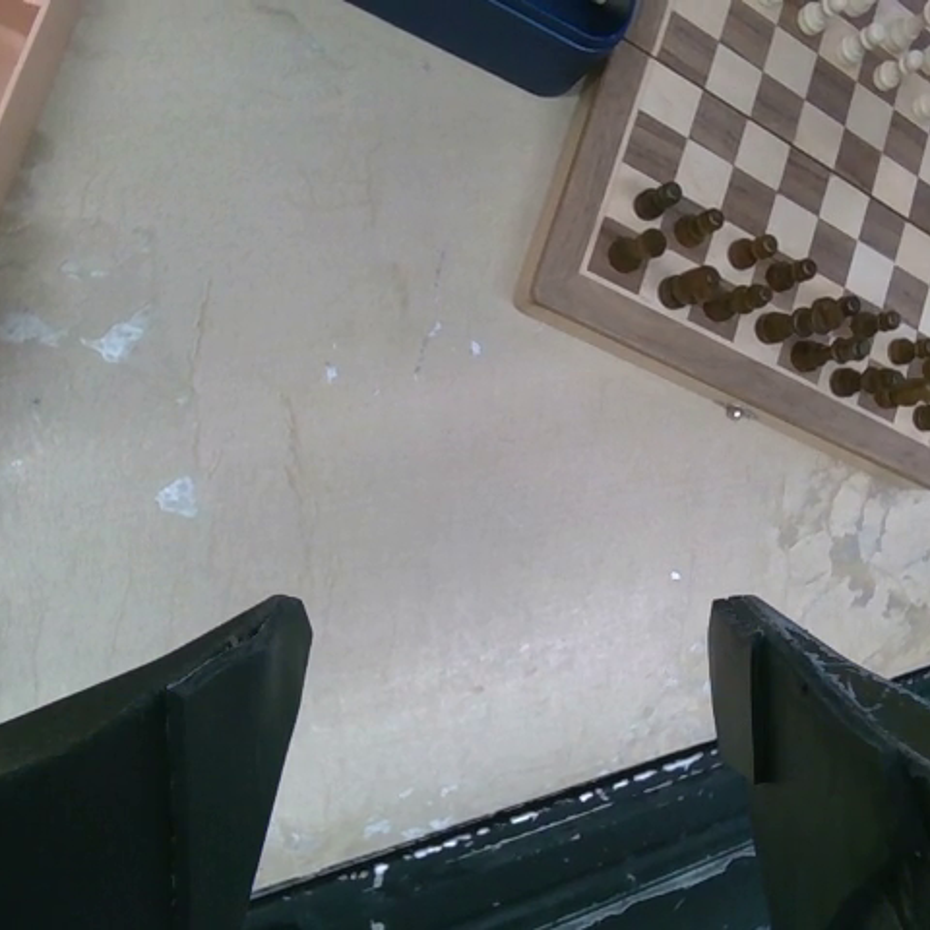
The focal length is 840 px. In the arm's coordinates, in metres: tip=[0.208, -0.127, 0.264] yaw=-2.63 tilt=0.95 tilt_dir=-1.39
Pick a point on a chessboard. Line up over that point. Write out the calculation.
Chessboard: pixel (723, 111)
Where the gripper would land: (310, 549)
Gap right in the picture ≈ 0.202 m
Gap up in the picture ≈ 0.229 m
Picture right, in the arm's axes = (cos(yaw), sin(yaw)) = (cos(-2.63), sin(-2.63)) = (-0.872, -0.490)
Picture up, in the arm's axes = (-sin(yaw), cos(yaw)) = (0.490, -0.872)
Move = gap right × picture right + gap up × picture up = 0.202 × (-0.872, -0.490) + 0.229 × (0.490, -0.872) = (-0.064, -0.299) m
Goal = tip + move = (0.208, -0.127) + (-0.064, -0.299) = (0.144, -0.426) m
Length of the move = √((-0.064)² + (-0.299)²) = 0.306 m
Lined up before moving (within 0.02 m)? 0.306 ≥ 0.02, so no
